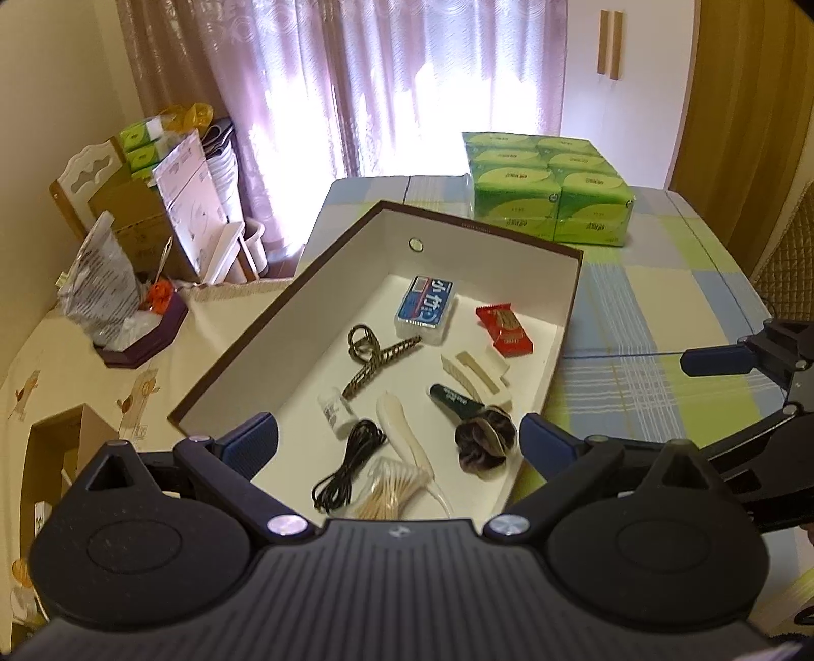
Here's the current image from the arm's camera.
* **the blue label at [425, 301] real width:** 1.9 inches
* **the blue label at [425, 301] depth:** 17.5 inches
